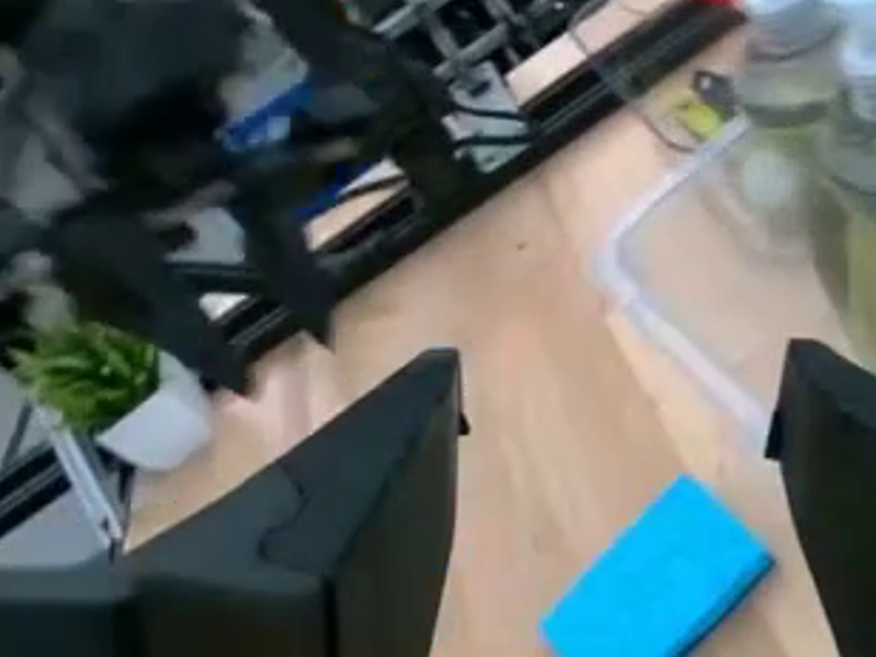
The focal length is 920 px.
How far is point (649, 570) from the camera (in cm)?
43.2
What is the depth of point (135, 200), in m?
0.343
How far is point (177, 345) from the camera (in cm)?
33.6
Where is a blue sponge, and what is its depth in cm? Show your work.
Location: (684, 561)
Opposite edges: (607, 554), (695, 642)
Span in pixels = √((695 - 607)² + (642 - 554)²) = 124 px
Actual span ≈ 6.1 cm
Depth = focal length × actual span / span in pixels = 920 × 6.1 / 124 = 45.3 cm
